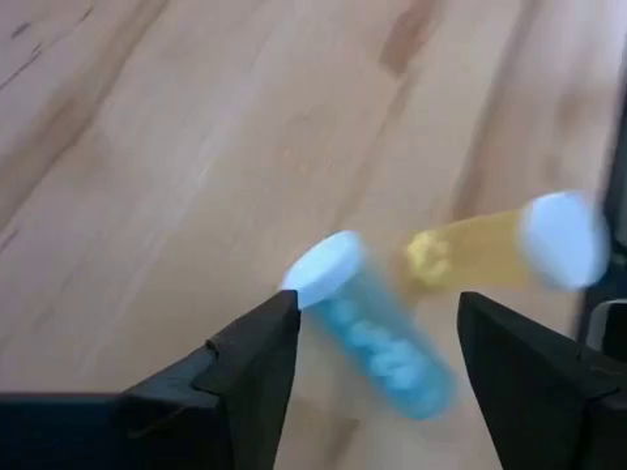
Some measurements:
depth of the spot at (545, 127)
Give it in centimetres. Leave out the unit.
20.7
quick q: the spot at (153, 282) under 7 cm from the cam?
no
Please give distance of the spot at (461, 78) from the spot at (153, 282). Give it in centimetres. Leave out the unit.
15.3
